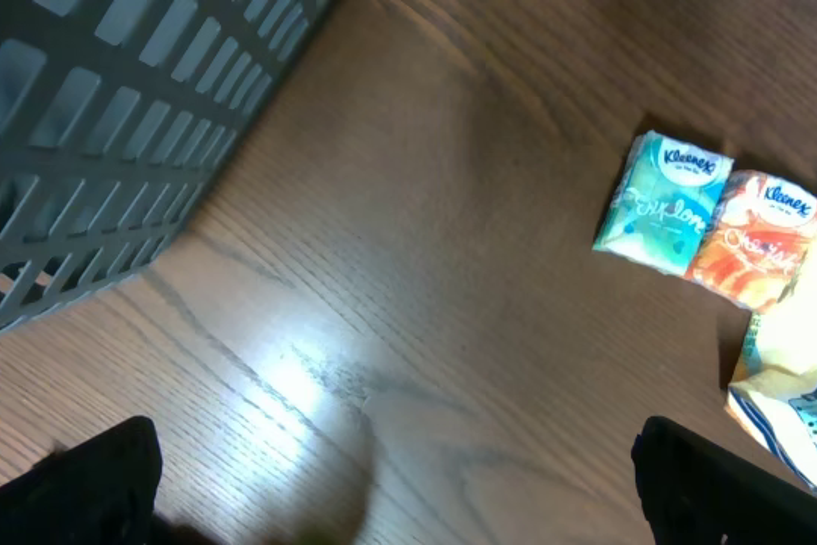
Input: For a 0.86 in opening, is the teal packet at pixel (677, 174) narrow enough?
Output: no
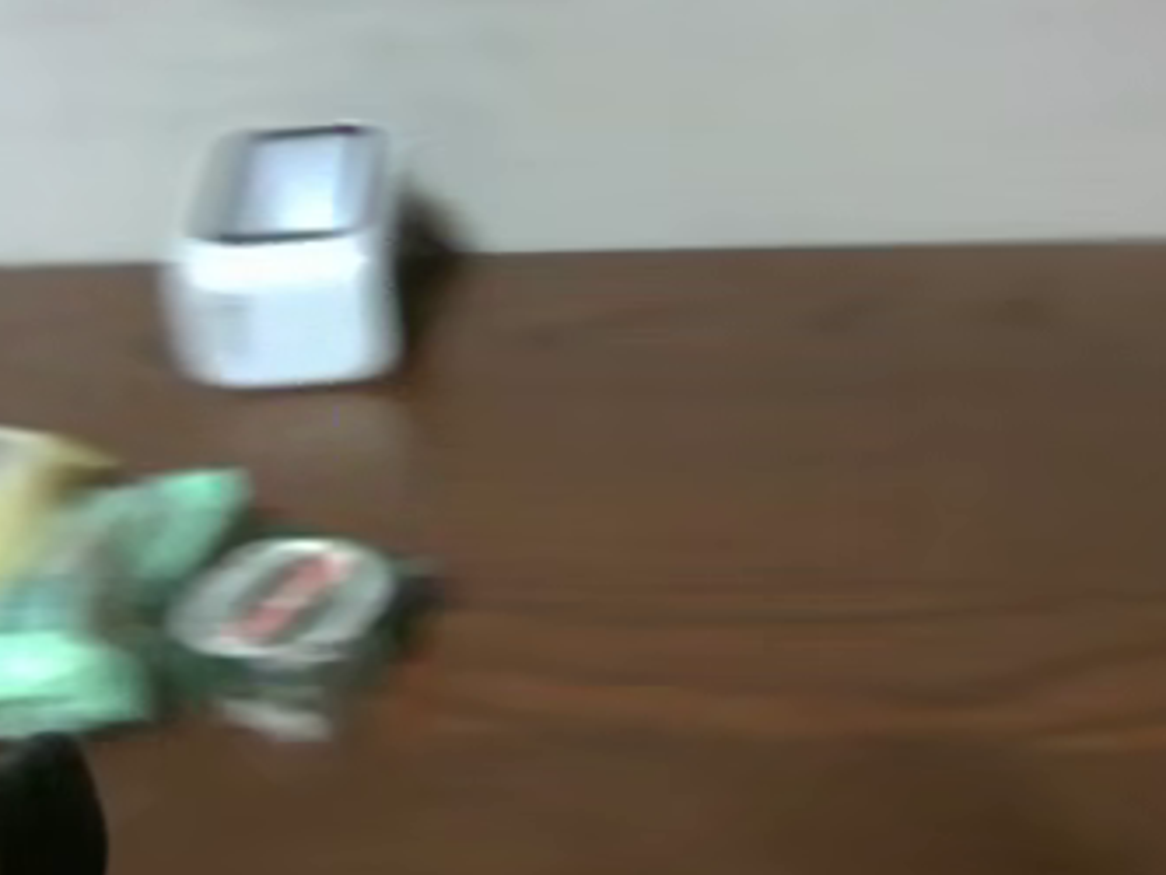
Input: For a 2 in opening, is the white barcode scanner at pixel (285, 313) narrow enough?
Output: no
